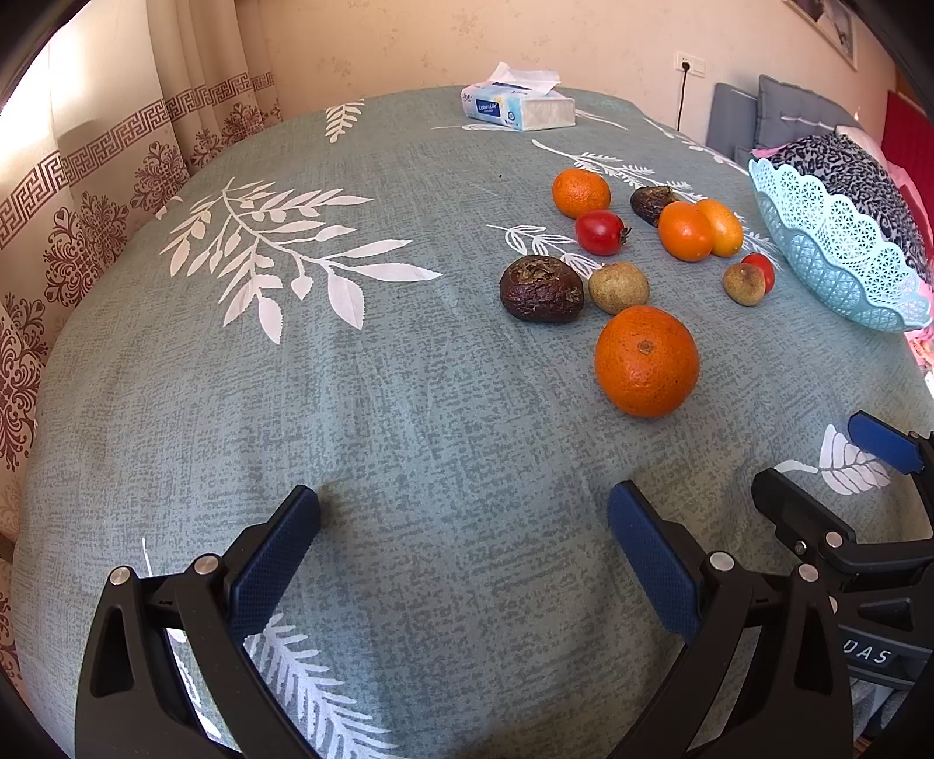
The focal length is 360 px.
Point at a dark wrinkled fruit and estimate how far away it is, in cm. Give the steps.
Position in the image: (540, 288)
Endpoints: (499, 289), (583, 289)
Apparent span = 583 - 499 = 84 px
True span ≈ 3.7 cm
Distance from the camera = focal length · true span / apparent span = 360 · 3.7 / 84 = 15.9 cm
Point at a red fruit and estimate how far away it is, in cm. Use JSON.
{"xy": [601, 233], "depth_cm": 17.5}
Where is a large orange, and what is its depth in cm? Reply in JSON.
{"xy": [647, 362], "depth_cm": 10.5}
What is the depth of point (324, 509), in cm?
10.9
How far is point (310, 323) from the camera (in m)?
0.164
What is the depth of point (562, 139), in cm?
31.4
